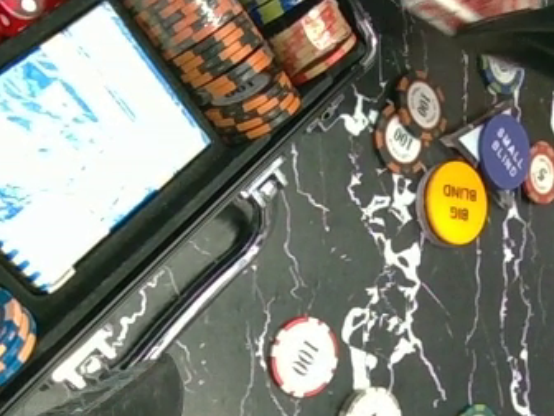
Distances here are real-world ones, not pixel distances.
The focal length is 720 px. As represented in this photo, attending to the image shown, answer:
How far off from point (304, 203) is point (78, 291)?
13.0 centimetres

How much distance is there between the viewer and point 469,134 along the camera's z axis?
1.398ft

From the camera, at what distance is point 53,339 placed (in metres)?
0.25

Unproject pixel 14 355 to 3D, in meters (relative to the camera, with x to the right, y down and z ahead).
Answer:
(-0.084, 0.049, 0.244)

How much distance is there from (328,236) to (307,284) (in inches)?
1.12

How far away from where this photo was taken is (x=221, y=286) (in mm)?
325

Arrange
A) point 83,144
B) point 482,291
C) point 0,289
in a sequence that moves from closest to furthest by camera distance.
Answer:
point 0,289 < point 83,144 < point 482,291

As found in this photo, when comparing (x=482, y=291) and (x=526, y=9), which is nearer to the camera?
(x=526, y=9)

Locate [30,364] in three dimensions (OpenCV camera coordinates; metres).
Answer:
(-0.083, 0.054, 0.254)

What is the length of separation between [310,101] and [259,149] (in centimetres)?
3.1

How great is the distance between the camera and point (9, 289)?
26.2 cm

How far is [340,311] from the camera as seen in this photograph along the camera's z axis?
0.37m

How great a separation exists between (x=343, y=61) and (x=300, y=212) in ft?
0.25

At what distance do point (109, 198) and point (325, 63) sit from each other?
0.11 m

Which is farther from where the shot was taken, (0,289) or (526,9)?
(526,9)

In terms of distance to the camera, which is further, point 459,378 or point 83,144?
point 459,378

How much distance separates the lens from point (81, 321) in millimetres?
265

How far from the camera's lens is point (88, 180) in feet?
0.92

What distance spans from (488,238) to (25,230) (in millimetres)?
283

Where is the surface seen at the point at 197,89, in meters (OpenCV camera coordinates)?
(-0.030, -0.046, 0.302)

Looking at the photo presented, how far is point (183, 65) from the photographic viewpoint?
297 mm

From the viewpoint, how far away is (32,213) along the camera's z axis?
266 mm

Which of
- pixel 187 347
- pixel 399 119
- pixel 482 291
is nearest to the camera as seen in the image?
pixel 187 347
